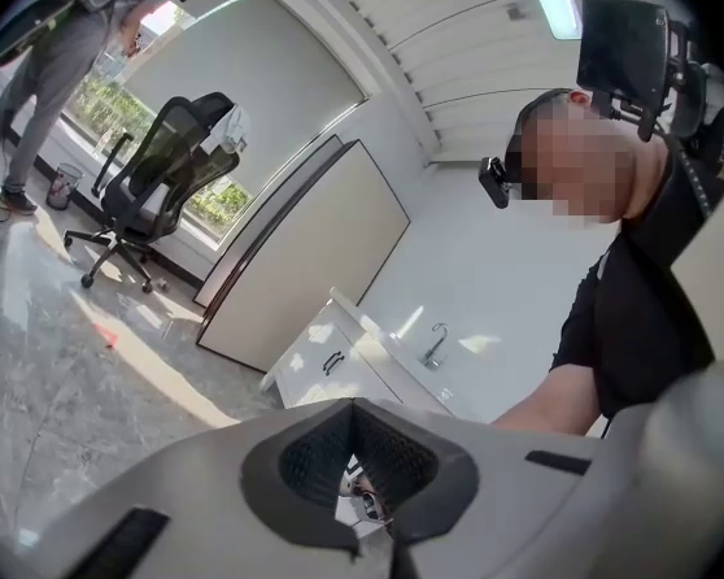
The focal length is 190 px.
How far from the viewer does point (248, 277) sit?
3.563 ft

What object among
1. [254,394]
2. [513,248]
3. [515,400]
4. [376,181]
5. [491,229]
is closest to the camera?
[515,400]

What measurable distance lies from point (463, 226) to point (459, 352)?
1069mm

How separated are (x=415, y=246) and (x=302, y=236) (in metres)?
0.994

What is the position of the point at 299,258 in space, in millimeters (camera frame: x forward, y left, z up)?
(1282, 422, 210)

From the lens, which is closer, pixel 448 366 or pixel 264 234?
pixel 448 366

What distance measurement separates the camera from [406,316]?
4.595 ft

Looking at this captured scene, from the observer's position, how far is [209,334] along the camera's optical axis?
98.0 centimetres

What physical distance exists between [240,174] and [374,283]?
5.144 ft

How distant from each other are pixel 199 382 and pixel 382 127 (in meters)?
2.629

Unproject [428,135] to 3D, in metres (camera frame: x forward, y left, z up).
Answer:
(2.020, -0.821, 1.867)

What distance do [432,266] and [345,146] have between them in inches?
47.92

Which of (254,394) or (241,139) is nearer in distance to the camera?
(241,139)

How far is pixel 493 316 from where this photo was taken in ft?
3.464

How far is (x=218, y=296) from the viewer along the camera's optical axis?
112.0cm

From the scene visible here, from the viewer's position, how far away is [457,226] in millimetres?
1592

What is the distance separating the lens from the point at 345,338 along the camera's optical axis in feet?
3.092

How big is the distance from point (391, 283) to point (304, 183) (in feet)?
3.524

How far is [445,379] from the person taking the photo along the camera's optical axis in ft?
3.315

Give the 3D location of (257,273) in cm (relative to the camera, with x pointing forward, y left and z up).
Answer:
(111.9, 64.2, 10.8)

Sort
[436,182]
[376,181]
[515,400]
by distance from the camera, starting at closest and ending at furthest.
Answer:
1. [515,400]
2. [376,181]
3. [436,182]

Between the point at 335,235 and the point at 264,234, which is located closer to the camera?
the point at 264,234

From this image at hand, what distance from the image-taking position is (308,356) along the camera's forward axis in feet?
3.337
